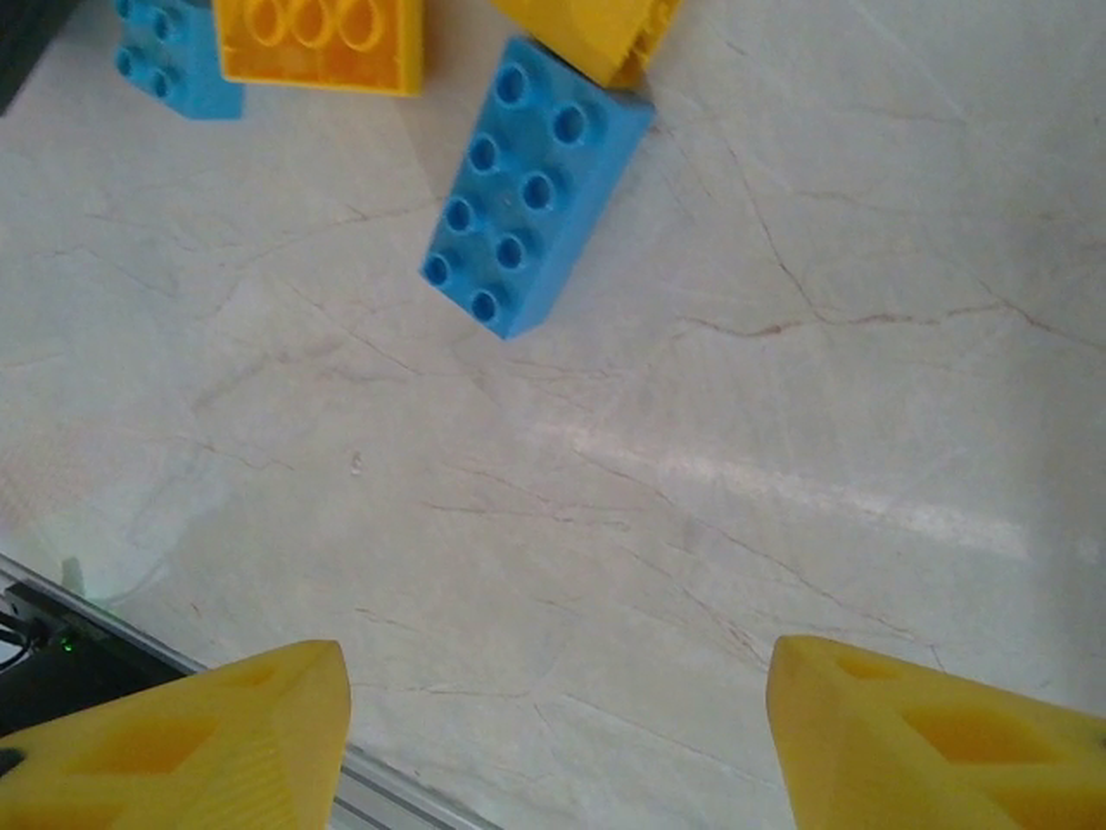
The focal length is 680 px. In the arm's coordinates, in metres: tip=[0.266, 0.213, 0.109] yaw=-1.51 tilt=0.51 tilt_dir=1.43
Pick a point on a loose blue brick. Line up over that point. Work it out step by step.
Loose blue brick: at (536, 182)
Spot straight below the gripper: (737, 432)
Error right in the image ~ -0.043 m
Error up in the image ~ 0.062 m
Image right, in the arm's axes = (cos(yaw), sin(yaw)) = (cos(-1.51), sin(-1.51)) = (0.061, -0.998)
Image up, in the arm's axes = (-sin(yaw), cos(yaw)) = (0.998, 0.061)
Move = error right * image right + error up * image up = -0.043 * (0.061, -0.998) + 0.062 * (0.998, 0.061) = (0.059, 0.047) m
New position = tip + move = (0.266, 0.213) + (0.059, 0.047) = (0.325, 0.260) m
Length of the move = sqrt(0.059**2 + 0.047**2) = 0.075 m
Lined up before the move (within 0.02 m)? 0.075 >= 0.02, so no
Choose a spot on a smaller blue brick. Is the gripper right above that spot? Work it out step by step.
Smaller blue brick: at (173, 61)
Spot straight below the gripper: (737, 432)
Error right in the image ~ -0.166 m
Error up in the image ~ 0.096 m
Image right, in the arm's axes = (cos(yaw), sin(yaw)) = (cos(-1.51), sin(-1.51)) = (0.061, -0.998)
Image up, in the arm's axes = (-sin(yaw), cos(yaw)) = (0.998, 0.061)
Move = error right * image right + error up * image up = -0.166 * (0.061, -0.998) + 0.096 * (0.998, 0.061) = (0.086, 0.172) m
New position = tip + move = (0.266, 0.213) + (0.086, 0.172) = (0.352, 0.385) m
Length of the move = sqrt(0.086**2 + 0.172**2) = 0.192 m
Lined up (within 0.02 m)? 0.192 >= 0.02, so no
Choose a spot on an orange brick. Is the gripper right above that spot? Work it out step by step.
Orange brick: at (320, 38)
Spot straight below the gripper: (737, 432)
Error right in the image ~ -0.103 m
Error up in the image ~ 0.095 m
Image right, in the arm's axes = (cos(yaw), sin(yaw)) = (cos(-1.51), sin(-1.51)) = (0.061, -0.998)
Image up, in the arm's axes = (-sin(yaw), cos(yaw)) = (0.998, 0.061)
Move = error right * image right + error up * image up = -0.103 * (0.061, -0.998) + 0.095 * (0.998, 0.061) = (0.089, 0.109) m
New position = tip + move = (0.266, 0.213) + (0.089, 0.109) = (0.355, 0.322) m
Length of the move = sqrt(0.089**2 + 0.109**2) = 0.141 m
Lined up (within 0.02 m)? 0.141 >= 0.02, so no
